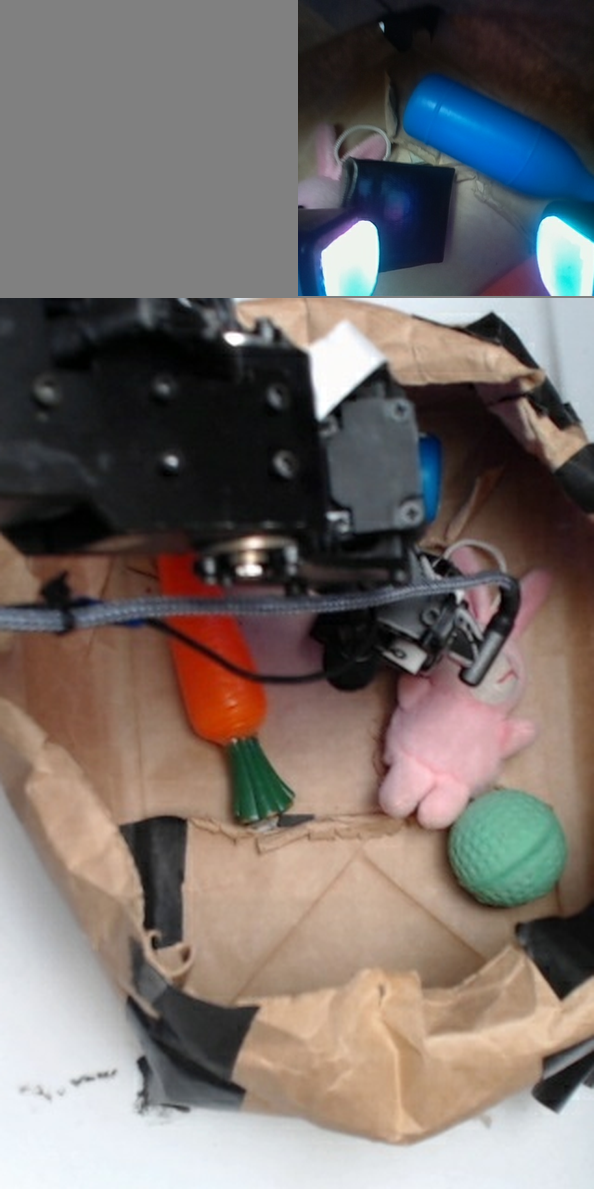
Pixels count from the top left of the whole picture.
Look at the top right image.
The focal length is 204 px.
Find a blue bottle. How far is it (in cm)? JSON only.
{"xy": [502, 148], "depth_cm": 8.2}
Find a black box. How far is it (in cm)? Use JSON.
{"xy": [401, 213], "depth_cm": 7.9}
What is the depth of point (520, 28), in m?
0.092
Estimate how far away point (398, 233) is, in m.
0.078
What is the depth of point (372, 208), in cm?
7.3
